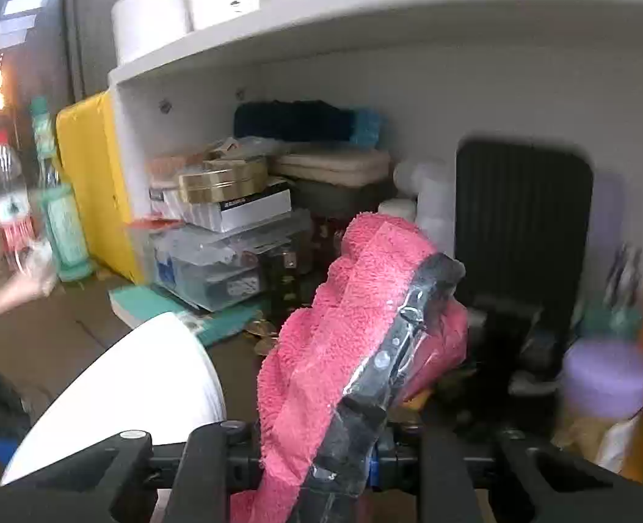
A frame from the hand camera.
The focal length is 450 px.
Find the distance between the cluttered shelf near (x=462, y=3) and the camera.
=> 0.152 metres
depth of the spot at pixel (x=312, y=491)
=> 0.088 metres
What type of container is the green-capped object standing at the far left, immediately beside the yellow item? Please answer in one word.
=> Bottle
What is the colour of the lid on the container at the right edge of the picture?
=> The lid is purple.
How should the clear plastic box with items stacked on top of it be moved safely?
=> Remove the stacked items first.
